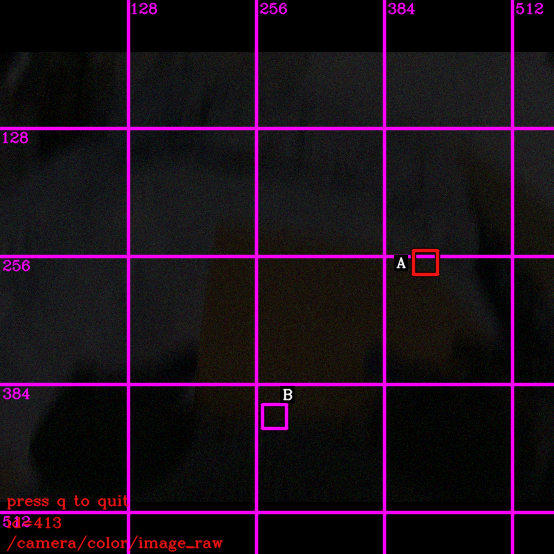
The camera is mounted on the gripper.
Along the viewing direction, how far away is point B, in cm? 11.0
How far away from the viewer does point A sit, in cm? 62.9
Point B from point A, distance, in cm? 66.3
